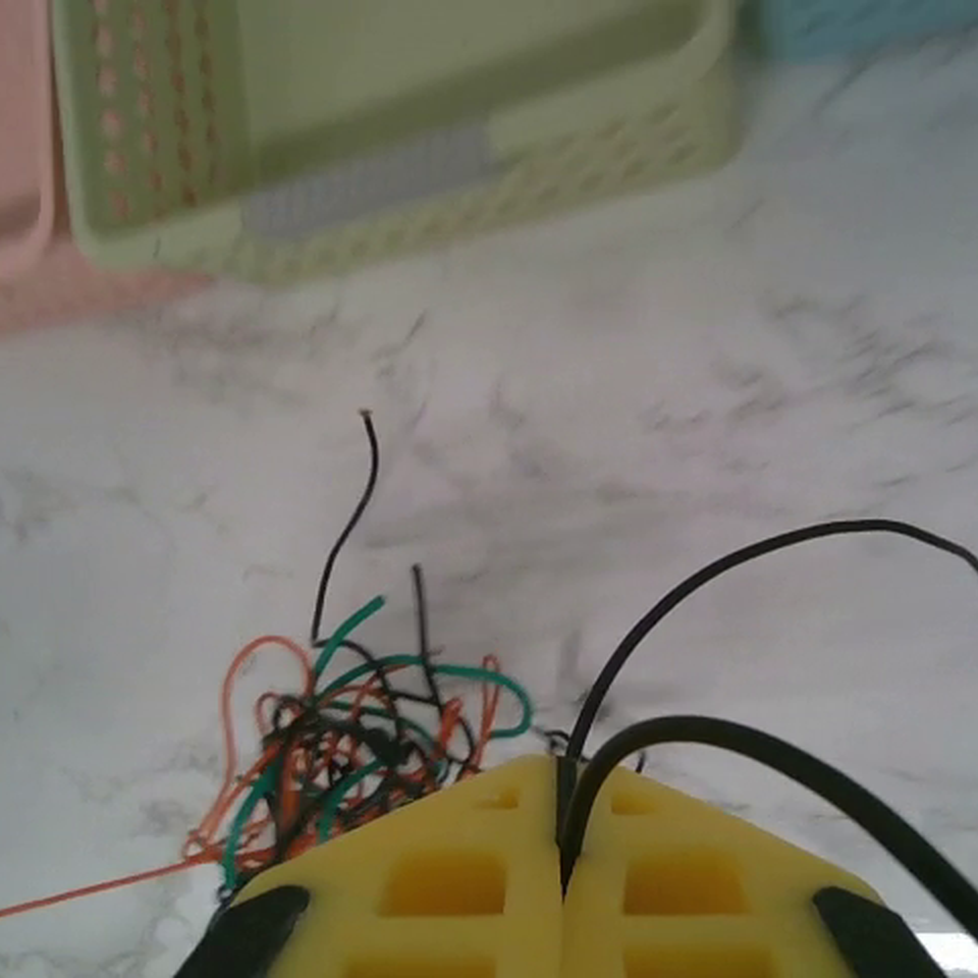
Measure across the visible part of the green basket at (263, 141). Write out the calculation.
Real span ≈ 21.4 cm
Edges: (66, 141), (736, 141)
Apparent span = 736 - 66 = 670 px
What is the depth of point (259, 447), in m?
0.329
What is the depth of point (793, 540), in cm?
25.8
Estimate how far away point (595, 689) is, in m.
0.275
